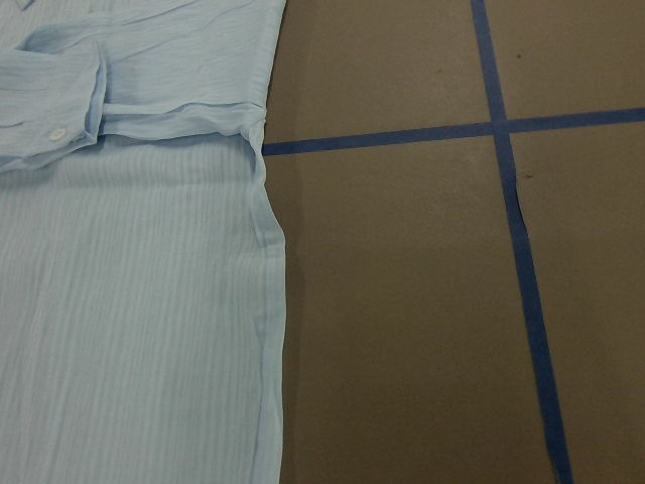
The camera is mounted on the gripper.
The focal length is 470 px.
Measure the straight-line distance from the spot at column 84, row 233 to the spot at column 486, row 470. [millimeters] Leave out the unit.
284
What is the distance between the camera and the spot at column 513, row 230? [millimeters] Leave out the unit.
276
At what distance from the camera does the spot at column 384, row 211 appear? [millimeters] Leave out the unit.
293
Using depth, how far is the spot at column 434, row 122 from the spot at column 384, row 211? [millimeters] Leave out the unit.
73
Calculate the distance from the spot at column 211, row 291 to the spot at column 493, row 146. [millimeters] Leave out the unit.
201
